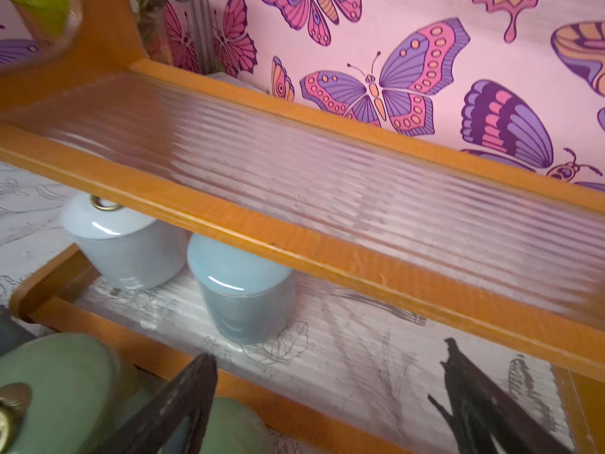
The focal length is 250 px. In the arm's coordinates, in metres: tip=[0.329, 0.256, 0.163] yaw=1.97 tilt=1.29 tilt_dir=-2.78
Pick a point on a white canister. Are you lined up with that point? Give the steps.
White canister: pixel (134, 246)
Going straight down, the gripper lands at: (305, 441)
Gap right in the picture: about -0.149 m
Gap up in the picture: about 0.100 m
Picture right, in the arm's axes = (cos(yaw), sin(yaw)) = (cos(1.97), sin(1.97)) = (-0.389, 0.921)
Picture up, in the arm's axes = (-sin(yaw), cos(yaw)) = (-0.921, -0.389)
Move = gap right * picture right + gap up * picture up = -0.149 * (-0.389, 0.921) + 0.100 * (-0.921, -0.389) = (-0.034, -0.176) m
Target = tip + move = (0.329, 0.256) + (-0.034, -0.176) = (0.295, 0.080) m
Distance to move = sqrt((-0.034)^2 + (-0.176)^2) = 0.179 m
Lined up (within 0.02 m)? 0.179 >= 0.02, so no
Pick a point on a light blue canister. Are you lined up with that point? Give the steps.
Light blue canister: pixel (247, 286)
Going straight down, the gripper lands at: (305, 441)
Gap right in the picture: about -0.049 m
Gap up in the picture: about 0.062 m
Picture right, in the arm's axes = (cos(yaw), sin(yaw)) = (cos(1.97), sin(1.97)) = (-0.389, 0.921)
Picture up, in the arm's axes = (-sin(yaw), cos(yaw)) = (-0.921, -0.389)
Move = gap right * picture right + gap up * picture up = -0.049 * (-0.389, 0.921) + 0.062 * (-0.921, -0.389) = (-0.038, -0.069) m
Target = tip + move = (0.329, 0.256) + (-0.038, -0.069) = (0.291, 0.187) m
Distance to move = sqrt((-0.038)^2 + (-0.069)^2) = 0.079 m
Lined up (within 0.02 m)? 0.079 >= 0.02, so no
